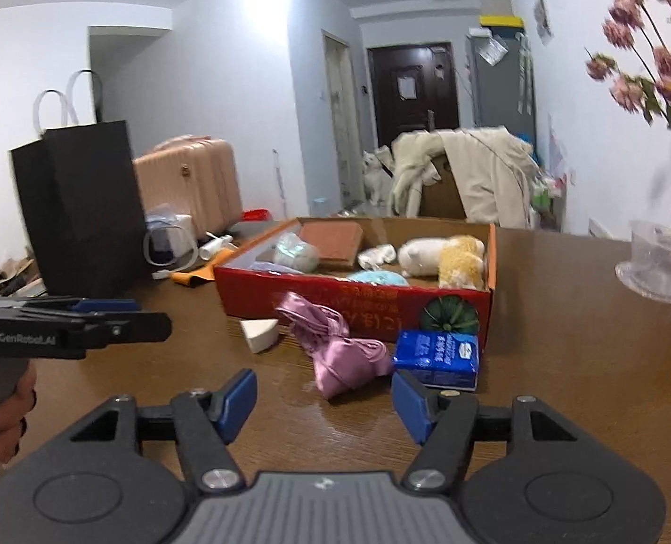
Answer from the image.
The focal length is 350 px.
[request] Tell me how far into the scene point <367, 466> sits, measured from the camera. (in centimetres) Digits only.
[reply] 21.7
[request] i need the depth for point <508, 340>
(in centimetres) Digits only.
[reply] 33.0
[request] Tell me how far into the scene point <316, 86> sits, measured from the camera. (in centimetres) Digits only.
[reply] 300.1
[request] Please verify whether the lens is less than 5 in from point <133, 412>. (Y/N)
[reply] Y
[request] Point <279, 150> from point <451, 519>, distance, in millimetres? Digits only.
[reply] 3093
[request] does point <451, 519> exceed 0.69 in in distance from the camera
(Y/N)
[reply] Y
